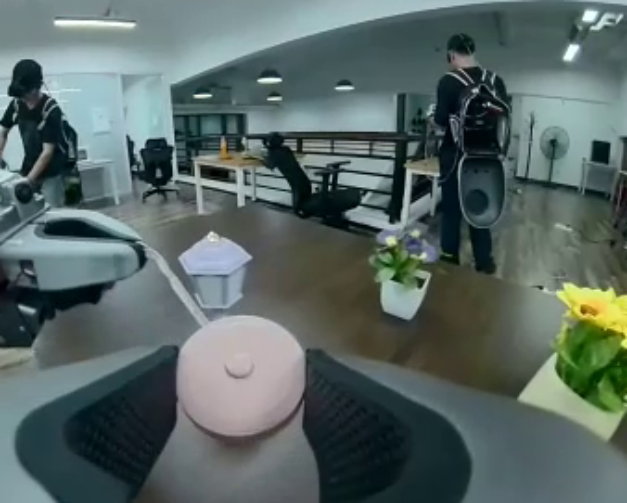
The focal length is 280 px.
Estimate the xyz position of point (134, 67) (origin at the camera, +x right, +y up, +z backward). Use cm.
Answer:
(-312.5, 333.7, -366.5)

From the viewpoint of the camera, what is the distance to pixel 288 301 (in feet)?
1.72

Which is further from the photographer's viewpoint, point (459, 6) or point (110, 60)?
point (110, 60)

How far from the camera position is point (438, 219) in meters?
3.36

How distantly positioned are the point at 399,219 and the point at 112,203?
4.22 meters

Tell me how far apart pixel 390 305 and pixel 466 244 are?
105.20 inches

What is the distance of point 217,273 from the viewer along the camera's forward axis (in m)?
0.28

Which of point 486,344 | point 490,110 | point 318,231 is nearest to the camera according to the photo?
point 486,344

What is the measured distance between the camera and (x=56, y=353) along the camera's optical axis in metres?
0.31

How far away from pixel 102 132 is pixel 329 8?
418.3 centimetres

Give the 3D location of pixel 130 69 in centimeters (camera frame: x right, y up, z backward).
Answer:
(-317.4, 328.0, -362.6)

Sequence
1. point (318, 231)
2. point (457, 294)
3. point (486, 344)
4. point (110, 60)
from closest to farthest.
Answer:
point (486, 344)
point (457, 294)
point (318, 231)
point (110, 60)

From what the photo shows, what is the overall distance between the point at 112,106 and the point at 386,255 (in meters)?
5.46

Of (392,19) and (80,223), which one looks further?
(392,19)

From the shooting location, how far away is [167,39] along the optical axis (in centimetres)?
392.4

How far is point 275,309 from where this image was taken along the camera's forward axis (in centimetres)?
49.9

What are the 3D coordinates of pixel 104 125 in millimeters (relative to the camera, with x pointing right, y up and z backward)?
(-3596, 2185, -3651)

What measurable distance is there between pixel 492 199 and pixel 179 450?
1917mm

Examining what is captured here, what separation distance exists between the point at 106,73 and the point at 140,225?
3.11m

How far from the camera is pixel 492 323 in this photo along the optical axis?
0.48m

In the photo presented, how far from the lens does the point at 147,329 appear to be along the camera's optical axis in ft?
1.32

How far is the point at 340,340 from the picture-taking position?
437 millimetres

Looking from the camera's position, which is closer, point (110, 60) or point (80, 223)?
point (80, 223)
